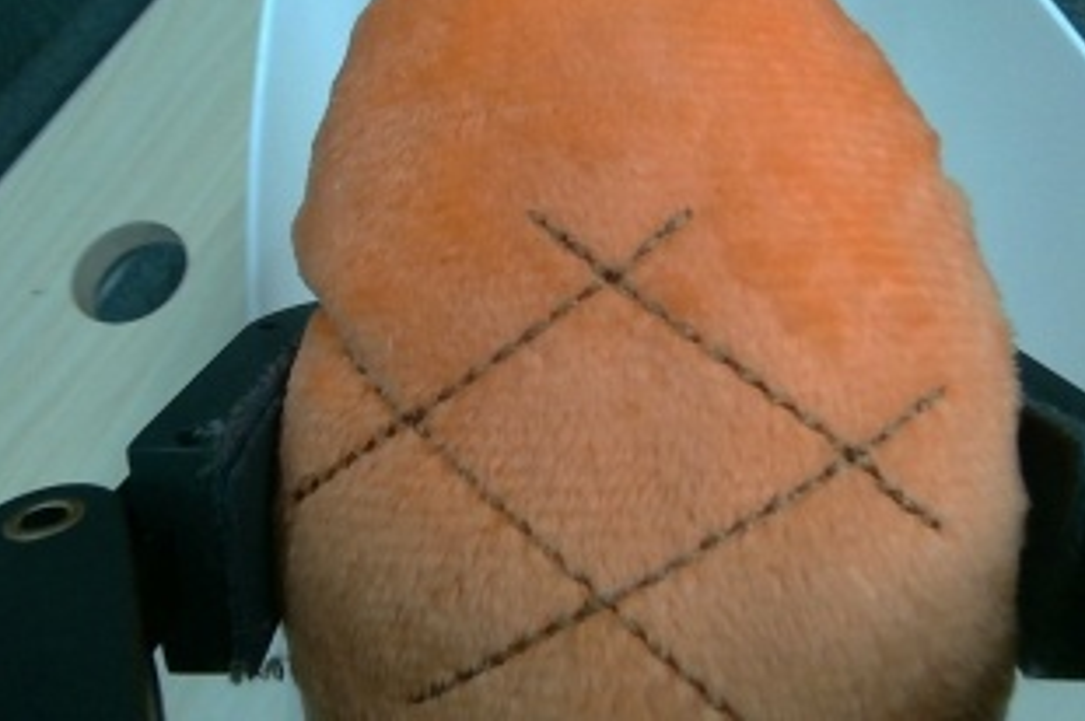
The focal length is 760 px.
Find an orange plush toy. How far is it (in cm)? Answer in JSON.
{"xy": [656, 488], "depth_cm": 5.9}
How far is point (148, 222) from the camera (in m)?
0.33
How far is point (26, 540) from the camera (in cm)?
6.1
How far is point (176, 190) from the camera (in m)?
0.34
